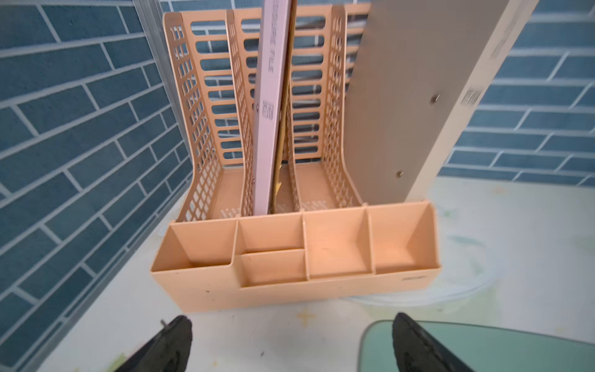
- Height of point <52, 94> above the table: 7.7 in.
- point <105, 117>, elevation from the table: 5.7 in.
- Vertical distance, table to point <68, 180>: 3.8 in.
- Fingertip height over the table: 6.9 in.
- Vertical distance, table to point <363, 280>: 1.6 in.
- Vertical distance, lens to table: 10.8 in.
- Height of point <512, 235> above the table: 0.0 in.
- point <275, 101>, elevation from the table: 8.4 in.
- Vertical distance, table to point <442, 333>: 0.0 in.
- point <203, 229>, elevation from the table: 3.0 in.
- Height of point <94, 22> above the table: 10.3 in.
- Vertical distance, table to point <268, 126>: 7.5 in.
